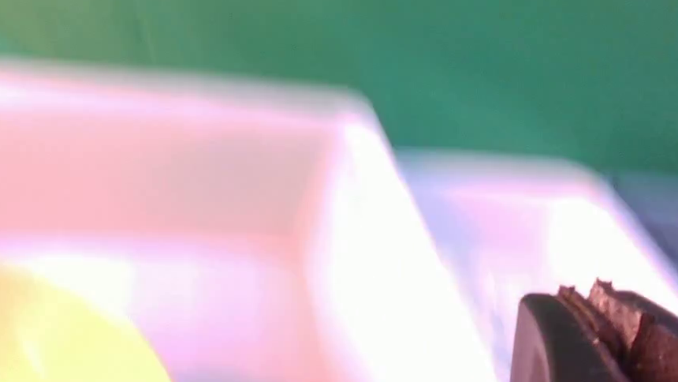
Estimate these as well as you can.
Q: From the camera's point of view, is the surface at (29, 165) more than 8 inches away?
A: yes
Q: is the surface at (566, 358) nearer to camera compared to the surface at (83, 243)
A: yes
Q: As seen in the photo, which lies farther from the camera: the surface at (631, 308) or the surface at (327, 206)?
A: the surface at (327, 206)
